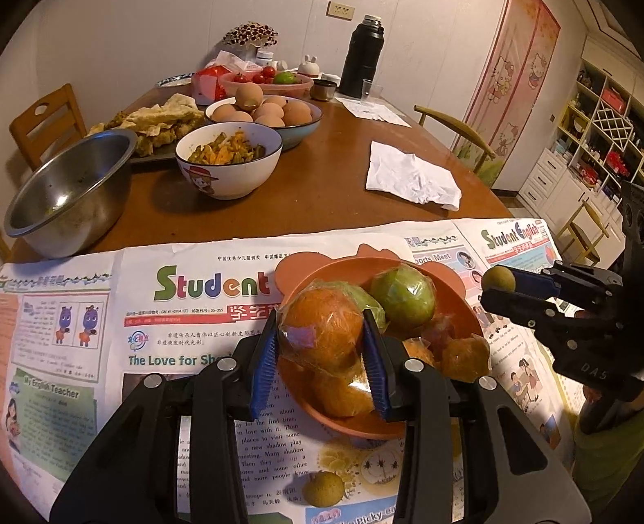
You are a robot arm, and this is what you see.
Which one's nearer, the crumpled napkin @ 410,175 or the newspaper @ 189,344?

In the depth comparison of the crumpled napkin @ 410,175 and the newspaper @ 189,344, the closer one is the newspaper.

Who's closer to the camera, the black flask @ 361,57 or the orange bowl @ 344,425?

Checking the black flask @ 361,57 against the orange bowl @ 344,425, the one with less depth is the orange bowl.

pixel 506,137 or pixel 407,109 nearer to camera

Checking pixel 506,137 against pixel 407,109, the one with less depth is pixel 407,109.

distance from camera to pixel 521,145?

The z-distance from the camera to pixel 521,145 is 1631mm.

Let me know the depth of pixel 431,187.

The camera's distance to pixel 431,187 comes out to 335mm.

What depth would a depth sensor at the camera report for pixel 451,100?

The z-distance from the camera to pixel 451,100 is 1148mm.

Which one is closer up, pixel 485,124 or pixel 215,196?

Of pixel 485,124 and pixel 215,196, the shallower in depth is pixel 215,196.

